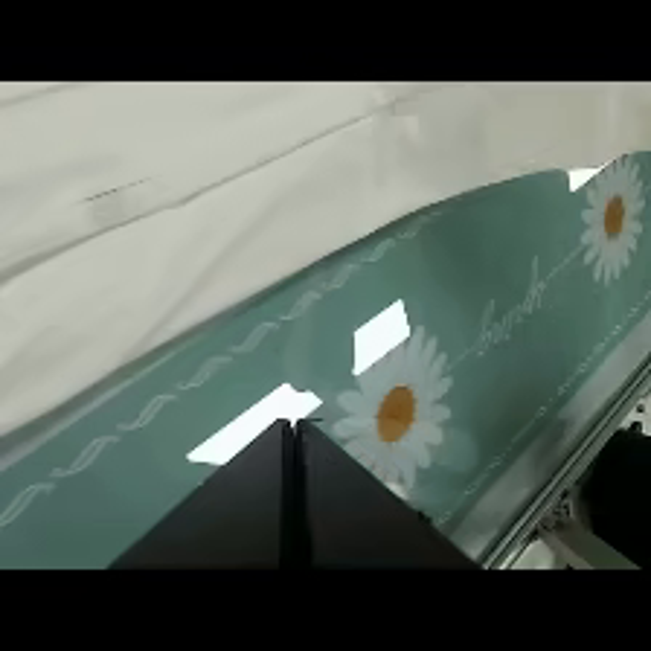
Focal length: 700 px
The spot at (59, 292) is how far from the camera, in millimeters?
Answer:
303 millimeters
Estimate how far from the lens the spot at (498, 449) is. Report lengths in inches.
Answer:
22.1 inches
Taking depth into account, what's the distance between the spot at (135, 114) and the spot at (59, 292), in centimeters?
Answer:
8.6 centimeters
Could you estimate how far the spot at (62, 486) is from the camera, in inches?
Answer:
12.5 inches
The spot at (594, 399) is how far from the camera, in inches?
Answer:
25.9 inches
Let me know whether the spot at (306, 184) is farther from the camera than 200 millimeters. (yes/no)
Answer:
Yes
